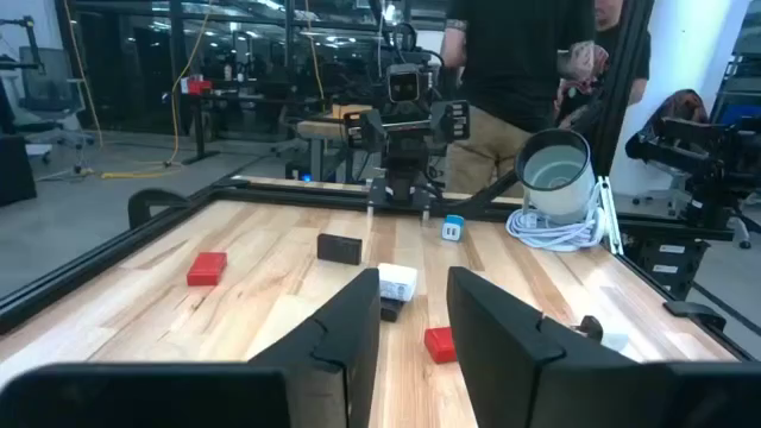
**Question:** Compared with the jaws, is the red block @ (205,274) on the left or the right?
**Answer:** left

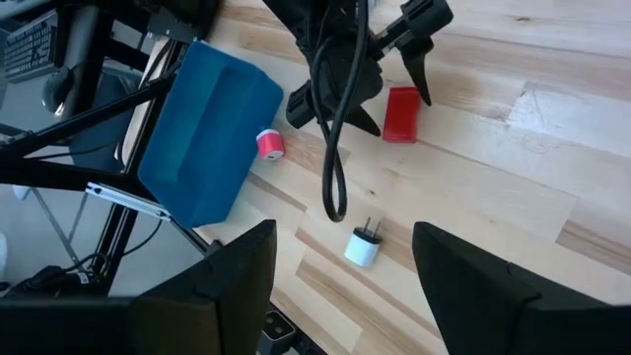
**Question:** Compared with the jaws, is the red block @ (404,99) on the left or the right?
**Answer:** right

